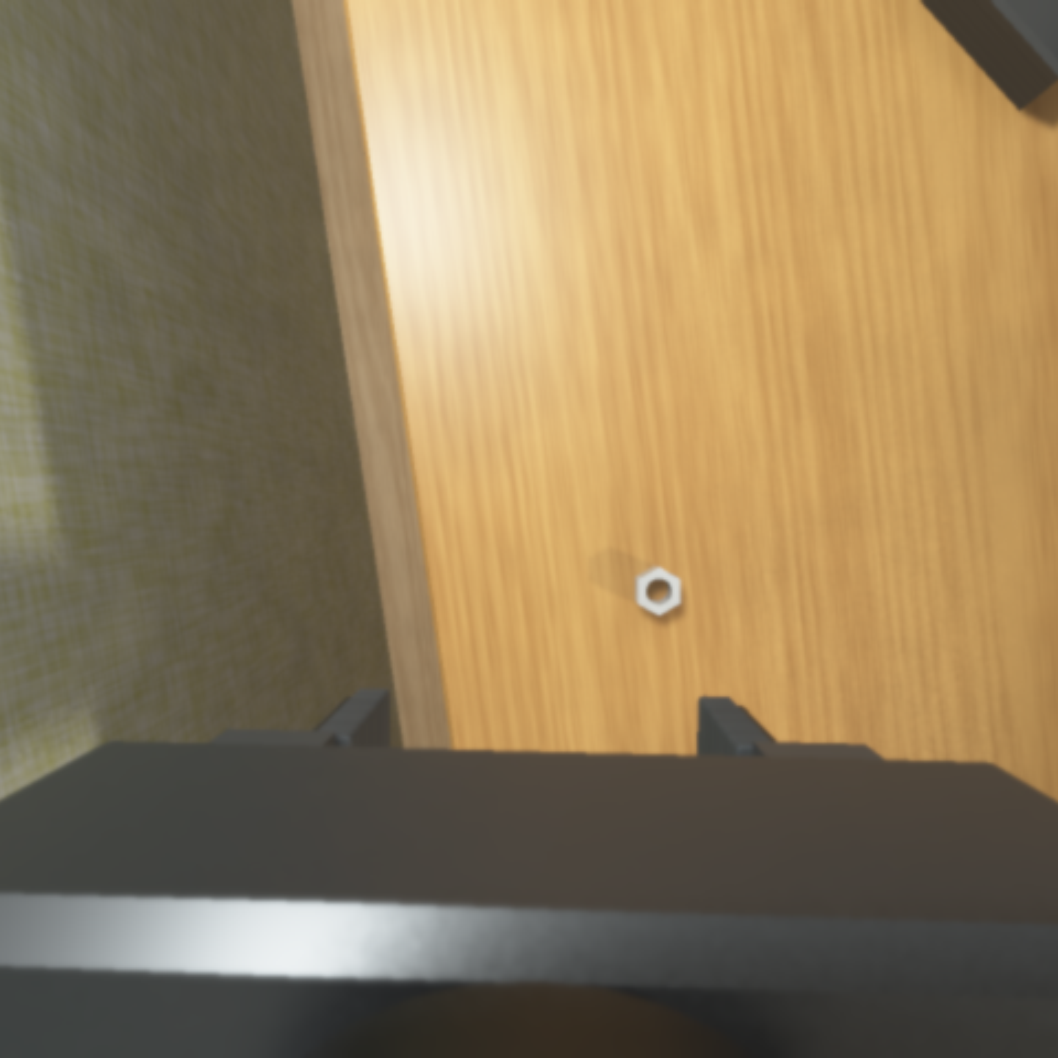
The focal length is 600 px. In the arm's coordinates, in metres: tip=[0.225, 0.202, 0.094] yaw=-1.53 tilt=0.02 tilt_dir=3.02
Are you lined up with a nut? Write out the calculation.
Nut: pixel (666, 600)
Going straight down, the gripper lands at: (545, 615)
Gap right in the picture ≈ 0.046 m
Gap up in the picture ≈ 0.007 m
Picture right, in the arm's axes = (cos(yaw), sin(yaw)) = (cos(-1.53), sin(-1.53)) = (0.041, -0.999)
Picture up, in the arm's axes = (-sin(yaw), cos(yaw)) = (0.999, 0.041)
Move = gap right · picture right + gap up · picture up = 0.046 · (0.041, -0.999) + 0.007 · (0.999, 0.041) = (0.009, -0.046) m
Target = tip + move = (0.225, 0.202) + (0.009, -0.046) = (0.234, 0.156) m
Length of the move = √(0.009² + (-0.046)²) = 0.047 m
Lined up (within 0.02 m)? 0.047 ≥ 0.02, so no
